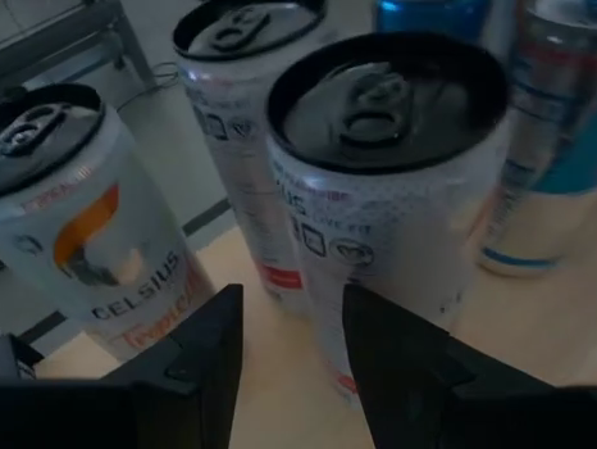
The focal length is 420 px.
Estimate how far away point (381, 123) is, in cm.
8.9
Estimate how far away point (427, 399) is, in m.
0.064
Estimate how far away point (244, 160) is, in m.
0.146
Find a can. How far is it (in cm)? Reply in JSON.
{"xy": [390, 103], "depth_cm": 9.1}
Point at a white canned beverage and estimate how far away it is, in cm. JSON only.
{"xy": [42, 181], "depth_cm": 10.7}
